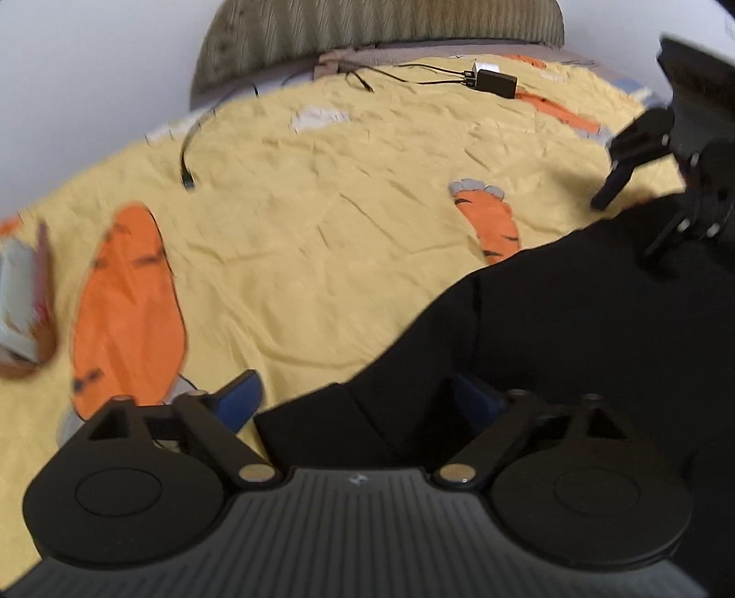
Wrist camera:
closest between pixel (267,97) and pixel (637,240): Pixel (637,240)
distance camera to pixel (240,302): 186 millimetres
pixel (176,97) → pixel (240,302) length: 751 millimetres
